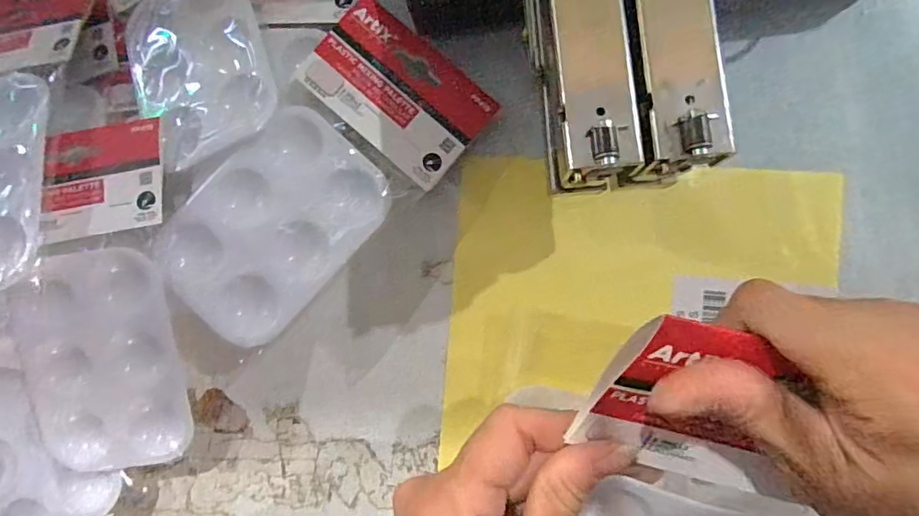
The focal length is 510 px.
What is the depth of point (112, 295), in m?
0.261
